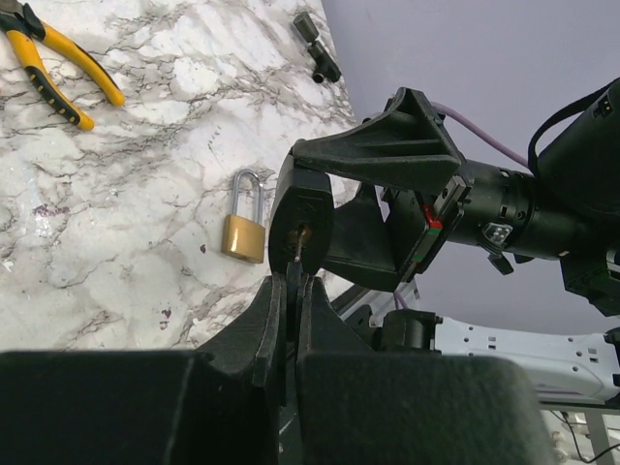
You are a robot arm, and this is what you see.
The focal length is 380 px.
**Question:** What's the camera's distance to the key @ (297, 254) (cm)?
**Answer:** Roughly 16.8 cm from the viewpoint.

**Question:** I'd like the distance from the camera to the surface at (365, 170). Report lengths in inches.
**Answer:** 7.2 in, roughly.

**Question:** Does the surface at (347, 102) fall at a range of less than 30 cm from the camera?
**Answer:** Nope

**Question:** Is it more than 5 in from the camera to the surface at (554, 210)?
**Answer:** Yep

